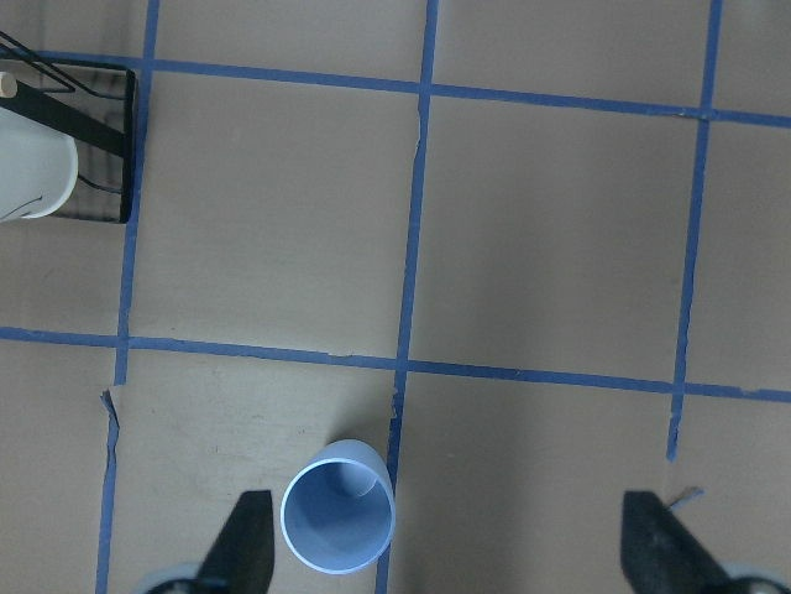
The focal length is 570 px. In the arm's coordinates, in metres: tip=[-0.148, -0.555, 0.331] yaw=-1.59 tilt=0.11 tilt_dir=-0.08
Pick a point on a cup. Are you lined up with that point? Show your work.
Cup: at (339, 504)
Spot straight below the gripper: (411, 366)
Gap right in the picture ≈ -0.062 m
Gap up in the picture ≈ -0.115 m
Picture right, in the arm's axes = (cos(yaw), sin(yaw)) = (cos(-1.59), sin(-1.59)) = (-0.019, -1.000)
Picture up, in the arm's axes = (-sin(yaw), cos(yaw)) = (1.000, -0.019)
Move = gap right · picture right + gap up · picture up = -0.062 · (-0.019, -1.000) + (-0.115) · (1.000, -0.019) = (-0.114, 0.064) m
Target = tip + move = (-0.148, -0.555) + (-0.114, 0.064) = (-0.262, -0.491) m
Distance to move = √((-0.114)² + 0.064²) = 0.131 m
Lined up (within 0.02 m)? 0.131 ≥ 0.02, so no
